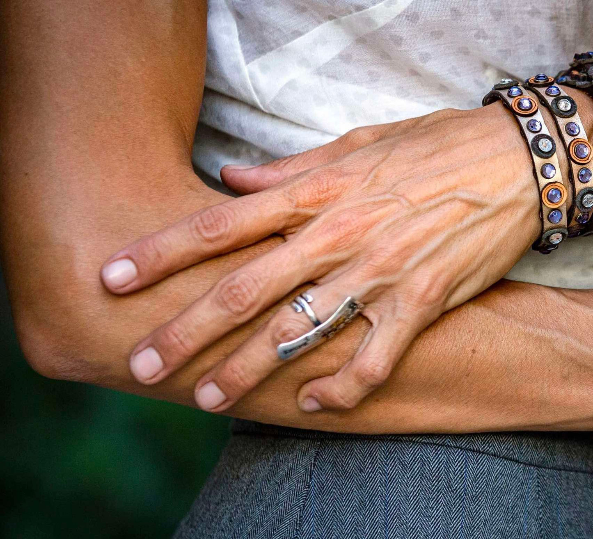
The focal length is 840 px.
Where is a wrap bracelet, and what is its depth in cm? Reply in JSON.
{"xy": [538, 159], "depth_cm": 34.4}
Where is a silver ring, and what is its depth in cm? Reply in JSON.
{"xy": [320, 329], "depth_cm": 32.1}
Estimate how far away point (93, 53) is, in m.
0.342
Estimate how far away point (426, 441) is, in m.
0.358
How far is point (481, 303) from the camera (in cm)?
35.7
